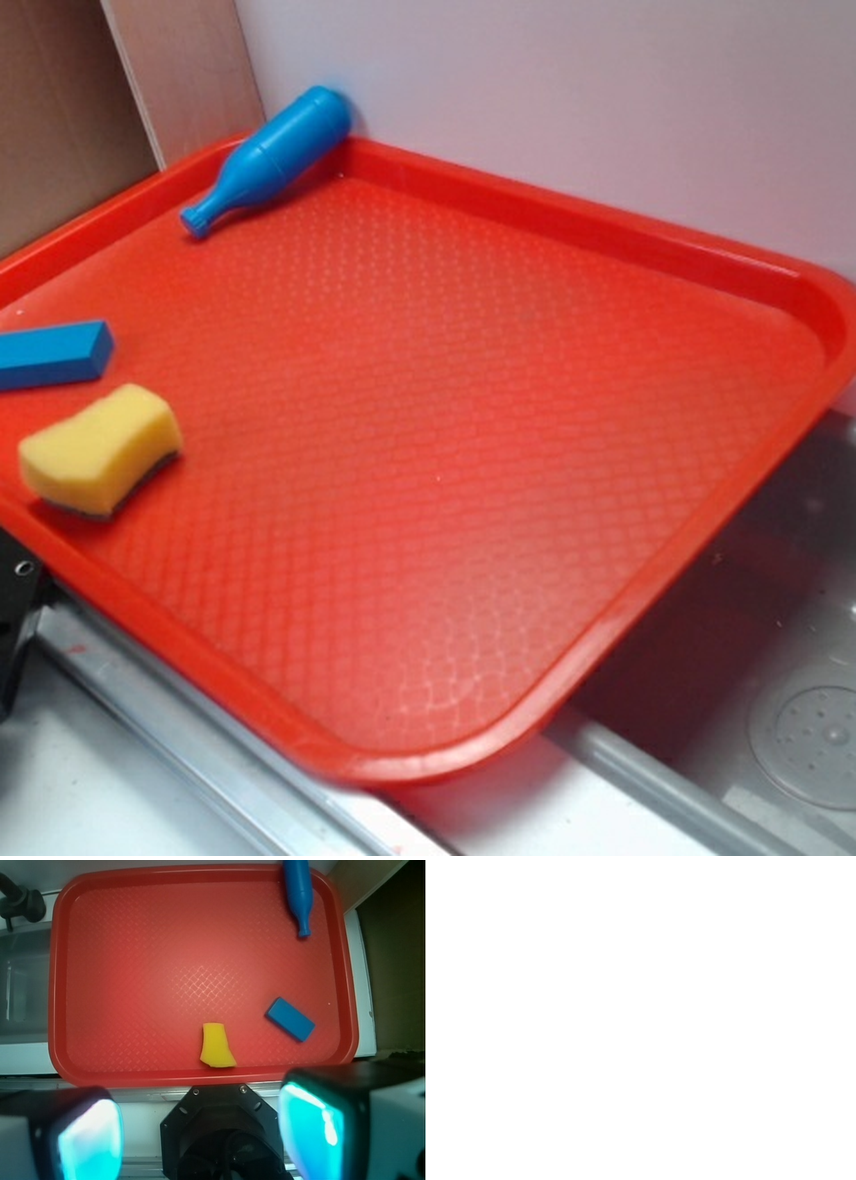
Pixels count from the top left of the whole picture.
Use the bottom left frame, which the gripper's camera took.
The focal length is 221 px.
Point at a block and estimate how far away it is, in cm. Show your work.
Pixel: (290, 1019)
Edges: (271, 1005), (310, 1034)
Size in pixels = √((310 − 271)² + (1034 − 1005)²) = 49 px
True size ≈ 6.8 cm
Depth = focal length × true size ÷ size in pixels = 221 × 6.8 ÷ 49 = 30.7 cm
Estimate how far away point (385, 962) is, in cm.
29.4
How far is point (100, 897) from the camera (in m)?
0.312
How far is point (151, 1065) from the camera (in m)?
0.303
